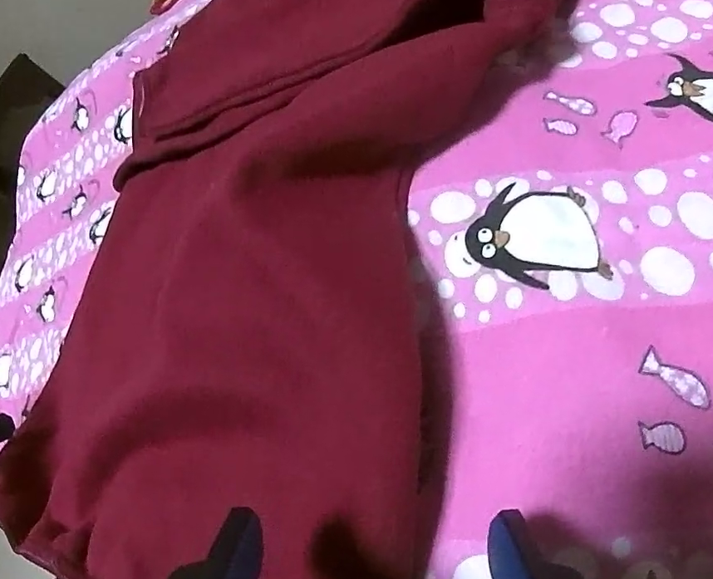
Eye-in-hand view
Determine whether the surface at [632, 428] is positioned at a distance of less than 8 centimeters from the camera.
Nope.
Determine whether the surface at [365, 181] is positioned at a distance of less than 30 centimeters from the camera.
Yep.
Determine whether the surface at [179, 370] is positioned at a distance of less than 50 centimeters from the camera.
Yep.
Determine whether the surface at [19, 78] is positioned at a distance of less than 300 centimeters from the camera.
Yep.
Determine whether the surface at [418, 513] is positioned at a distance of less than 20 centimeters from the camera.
Yep.
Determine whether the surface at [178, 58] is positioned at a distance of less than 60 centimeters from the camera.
Yep.
